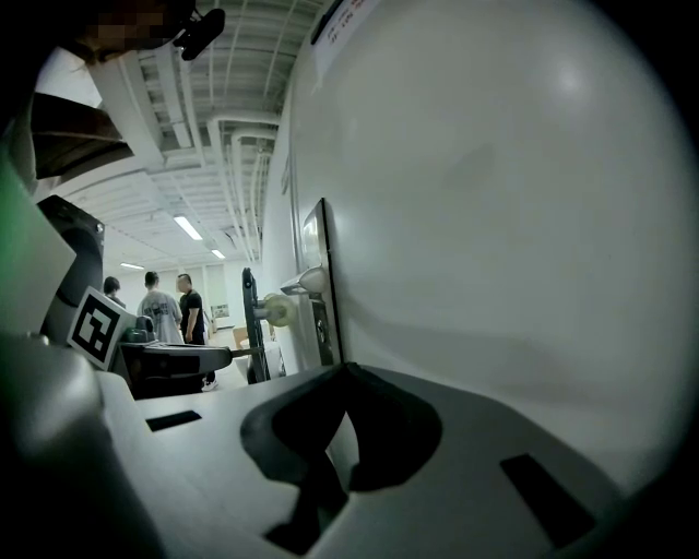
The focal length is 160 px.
please estimate depth for the point at 395,139
Round it. Reply in plain English.
Around 11 cm.
Which one is deeper in the image, the point at 424,272 or the point at 447,179? Reply in plain English.
The point at 424,272 is farther.
quick q: the point at 378,295 under 8 cm from the cam? Reply YES or NO.
NO.
The point at 358,282 and the point at 370,198: which of them is farther from the lens? Reply in plain English.
The point at 358,282 sits farther back.
How far off is the point at 461,390 from whoever took this picture? Round it. Reply in plain English.
The point at 461,390 sits about 9 cm away.
